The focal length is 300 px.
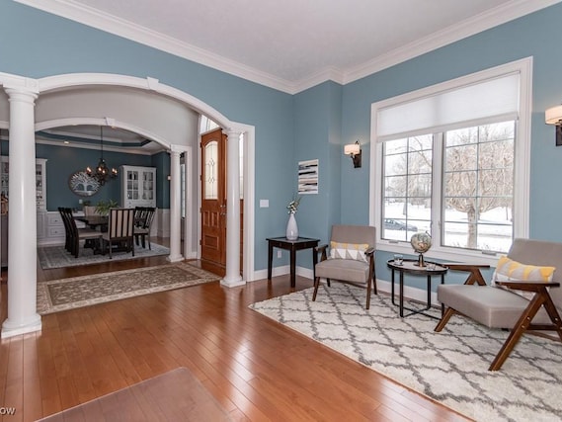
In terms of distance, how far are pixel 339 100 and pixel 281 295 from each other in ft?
9.88

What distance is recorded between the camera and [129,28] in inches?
129

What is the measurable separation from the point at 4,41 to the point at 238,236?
320 cm

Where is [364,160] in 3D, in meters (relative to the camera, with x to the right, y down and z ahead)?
(1.21, -0.73, 4.36)

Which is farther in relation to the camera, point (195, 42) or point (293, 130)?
point (293, 130)

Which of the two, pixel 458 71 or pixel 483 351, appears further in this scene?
pixel 458 71

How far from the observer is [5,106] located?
4.48 metres

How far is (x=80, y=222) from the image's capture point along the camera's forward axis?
7.61 metres

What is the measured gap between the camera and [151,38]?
11.3 ft

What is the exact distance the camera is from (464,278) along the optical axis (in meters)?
3.39

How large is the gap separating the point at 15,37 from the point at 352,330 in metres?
4.09

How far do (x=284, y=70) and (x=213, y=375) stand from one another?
4005 millimetres

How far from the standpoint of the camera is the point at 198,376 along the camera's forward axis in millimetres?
2097

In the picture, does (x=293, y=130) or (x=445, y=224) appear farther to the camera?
(x=293, y=130)

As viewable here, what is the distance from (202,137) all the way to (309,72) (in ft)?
8.44

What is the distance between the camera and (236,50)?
3.85 meters

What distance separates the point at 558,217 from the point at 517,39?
5.84 feet

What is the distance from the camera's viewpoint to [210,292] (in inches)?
158

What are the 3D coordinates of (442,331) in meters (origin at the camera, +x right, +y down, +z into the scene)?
(1.51, 1.12, 2.83)

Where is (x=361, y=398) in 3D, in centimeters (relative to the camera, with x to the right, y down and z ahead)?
(50, 117, 188)

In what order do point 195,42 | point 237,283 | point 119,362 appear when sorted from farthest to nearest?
1. point 237,283
2. point 195,42
3. point 119,362

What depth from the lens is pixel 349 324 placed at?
9.71 ft

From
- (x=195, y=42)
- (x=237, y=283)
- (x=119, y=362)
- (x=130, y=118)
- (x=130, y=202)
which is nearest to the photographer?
(x=119, y=362)
